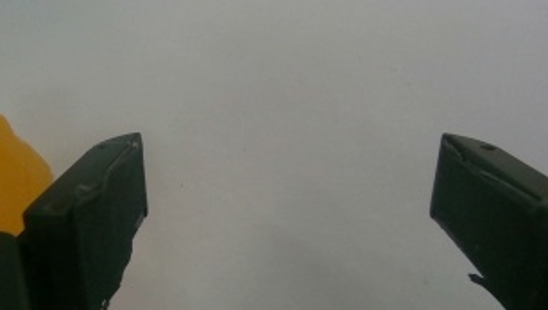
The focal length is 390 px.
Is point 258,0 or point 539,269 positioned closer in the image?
point 539,269

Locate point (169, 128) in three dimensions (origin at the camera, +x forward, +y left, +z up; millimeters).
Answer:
(182, 50, 13)

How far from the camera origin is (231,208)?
0.166 meters

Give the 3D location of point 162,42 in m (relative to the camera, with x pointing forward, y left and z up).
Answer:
(0.206, 0.061, 0.062)

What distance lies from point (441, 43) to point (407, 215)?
105 millimetres

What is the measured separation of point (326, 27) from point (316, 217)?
4.36 inches

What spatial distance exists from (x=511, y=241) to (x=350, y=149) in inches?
4.32

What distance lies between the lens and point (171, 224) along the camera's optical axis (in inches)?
6.37

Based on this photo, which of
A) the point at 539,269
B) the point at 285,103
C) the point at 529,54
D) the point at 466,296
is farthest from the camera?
the point at 529,54

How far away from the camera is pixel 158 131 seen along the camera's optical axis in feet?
0.594

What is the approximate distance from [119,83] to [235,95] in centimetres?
6.0

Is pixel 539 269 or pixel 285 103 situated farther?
pixel 285 103

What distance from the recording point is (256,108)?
19.0 centimetres

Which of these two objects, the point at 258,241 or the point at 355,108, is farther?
the point at 355,108

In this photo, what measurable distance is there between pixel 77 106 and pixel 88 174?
126mm

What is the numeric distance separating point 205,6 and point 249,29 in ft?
0.105

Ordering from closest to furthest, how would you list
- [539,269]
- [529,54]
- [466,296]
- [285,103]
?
1. [539,269]
2. [466,296]
3. [285,103]
4. [529,54]

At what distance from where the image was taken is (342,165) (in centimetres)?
17.8

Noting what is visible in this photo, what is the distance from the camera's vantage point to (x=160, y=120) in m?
0.184

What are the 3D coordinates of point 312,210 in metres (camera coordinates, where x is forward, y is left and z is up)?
(0.168, -0.016, -0.023)

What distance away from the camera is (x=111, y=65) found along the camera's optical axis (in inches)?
7.78

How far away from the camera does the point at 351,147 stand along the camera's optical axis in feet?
0.600

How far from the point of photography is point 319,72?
202mm
